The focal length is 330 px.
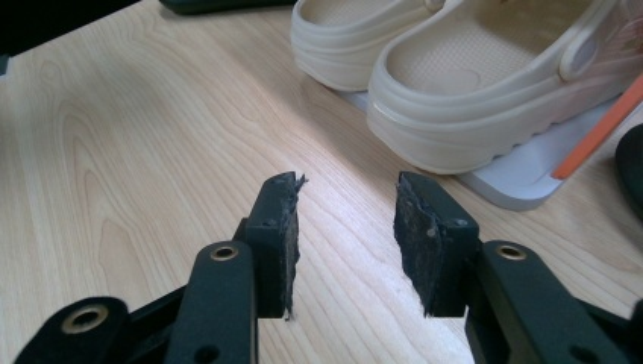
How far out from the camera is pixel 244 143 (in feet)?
0.847

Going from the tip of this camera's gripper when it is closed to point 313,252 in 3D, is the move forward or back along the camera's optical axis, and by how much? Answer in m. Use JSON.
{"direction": "forward", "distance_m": 0.085}

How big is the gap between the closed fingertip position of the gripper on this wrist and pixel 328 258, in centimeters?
9.1

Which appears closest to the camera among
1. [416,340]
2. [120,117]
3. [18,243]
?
[416,340]

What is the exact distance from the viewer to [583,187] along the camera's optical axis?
0.646ft

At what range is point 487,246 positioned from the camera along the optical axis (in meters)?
0.072

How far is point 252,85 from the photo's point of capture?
0.981ft

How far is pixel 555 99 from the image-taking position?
0.600ft

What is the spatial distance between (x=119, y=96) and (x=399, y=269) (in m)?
0.306

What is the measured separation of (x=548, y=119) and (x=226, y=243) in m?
0.204

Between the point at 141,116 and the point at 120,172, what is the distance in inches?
2.51

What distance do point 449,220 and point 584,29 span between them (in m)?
0.154

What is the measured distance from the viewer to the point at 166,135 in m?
0.276

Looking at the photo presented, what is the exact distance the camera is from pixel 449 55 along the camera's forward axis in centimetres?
21.2

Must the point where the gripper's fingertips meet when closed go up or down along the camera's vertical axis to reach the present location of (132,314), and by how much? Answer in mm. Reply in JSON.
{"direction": "down", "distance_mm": 19}

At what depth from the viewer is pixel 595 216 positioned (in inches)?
7.33

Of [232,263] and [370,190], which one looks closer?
[232,263]

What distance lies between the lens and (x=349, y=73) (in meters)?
0.236

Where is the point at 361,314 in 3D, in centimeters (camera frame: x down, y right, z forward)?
(7.0, 2.2, 17.3)

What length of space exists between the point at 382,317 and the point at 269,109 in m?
0.185

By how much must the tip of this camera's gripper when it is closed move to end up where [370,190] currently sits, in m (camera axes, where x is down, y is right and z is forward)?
(-0.001, 0.024, 0.105)

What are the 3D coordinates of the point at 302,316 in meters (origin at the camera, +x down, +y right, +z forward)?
(0.073, -0.010, 0.177)

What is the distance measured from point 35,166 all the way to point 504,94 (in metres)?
0.355

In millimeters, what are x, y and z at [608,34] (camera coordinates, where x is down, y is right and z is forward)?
(-74, 145, 165)

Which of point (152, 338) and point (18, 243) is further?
point (18, 243)

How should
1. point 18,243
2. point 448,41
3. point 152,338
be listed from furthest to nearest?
point 18,243 → point 448,41 → point 152,338

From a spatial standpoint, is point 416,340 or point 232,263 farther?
point 416,340
